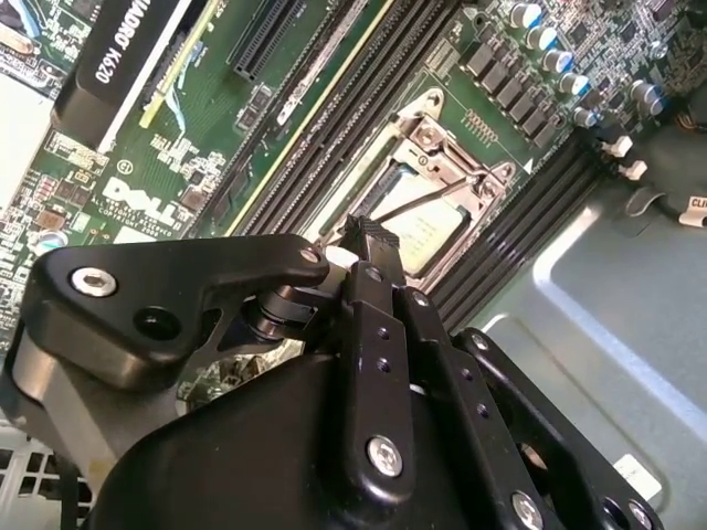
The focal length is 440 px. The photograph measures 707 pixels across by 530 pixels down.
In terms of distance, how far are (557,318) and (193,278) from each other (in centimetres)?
20.4

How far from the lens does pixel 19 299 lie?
17.0 cm

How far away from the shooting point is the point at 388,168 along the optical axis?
0.183m

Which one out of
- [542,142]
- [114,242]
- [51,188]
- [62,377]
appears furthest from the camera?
[542,142]

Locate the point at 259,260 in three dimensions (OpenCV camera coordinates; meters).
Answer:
(-0.021, -0.001, 0.098)

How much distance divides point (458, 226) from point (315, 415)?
6.09 inches

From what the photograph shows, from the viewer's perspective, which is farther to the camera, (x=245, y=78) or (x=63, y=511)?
(x=63, y=511)

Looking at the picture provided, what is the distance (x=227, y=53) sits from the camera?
145mm

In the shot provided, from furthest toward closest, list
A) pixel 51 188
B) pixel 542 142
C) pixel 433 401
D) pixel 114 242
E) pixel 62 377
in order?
pixel 542 142 > pixel 114 242 > pixel 51 188 > pixel 433 401 > pixel 62 377

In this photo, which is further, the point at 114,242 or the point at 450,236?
the point at 450,236

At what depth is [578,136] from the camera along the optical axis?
20.5 centimetres

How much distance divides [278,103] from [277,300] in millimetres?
88

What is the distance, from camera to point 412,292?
126 mm

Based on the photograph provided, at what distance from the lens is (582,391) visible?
0.674 feet

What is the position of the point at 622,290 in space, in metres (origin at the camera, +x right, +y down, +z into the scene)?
(0.133, 0.013, 0.214)

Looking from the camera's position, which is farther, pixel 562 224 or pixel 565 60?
pixel 562 224

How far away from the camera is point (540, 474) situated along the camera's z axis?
0.298 ft

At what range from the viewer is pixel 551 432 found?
93 millimetres

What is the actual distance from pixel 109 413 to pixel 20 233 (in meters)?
0.131

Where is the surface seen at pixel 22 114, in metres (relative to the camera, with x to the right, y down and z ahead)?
(-0.100, -0.046, 0.131)

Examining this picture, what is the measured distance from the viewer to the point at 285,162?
0.559ft

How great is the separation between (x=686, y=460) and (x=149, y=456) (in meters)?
0.199

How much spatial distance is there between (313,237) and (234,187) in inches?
1.62
